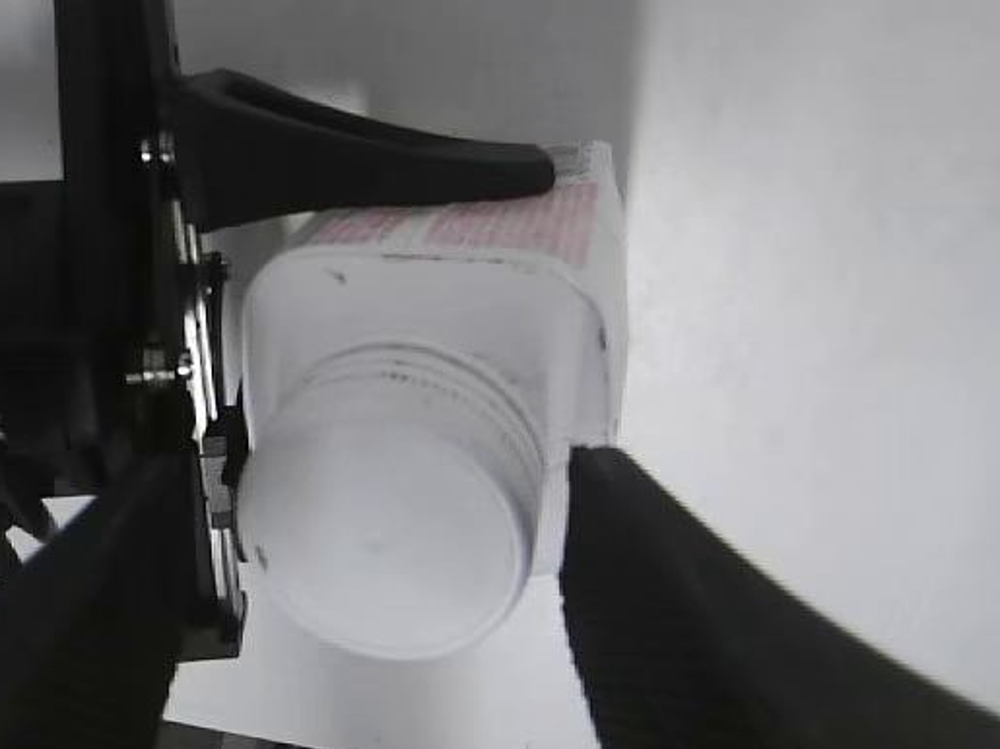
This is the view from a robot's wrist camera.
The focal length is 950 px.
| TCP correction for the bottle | 0.9 cm to the right; 1.3 cm up |
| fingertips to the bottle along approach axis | 2.2 cm |
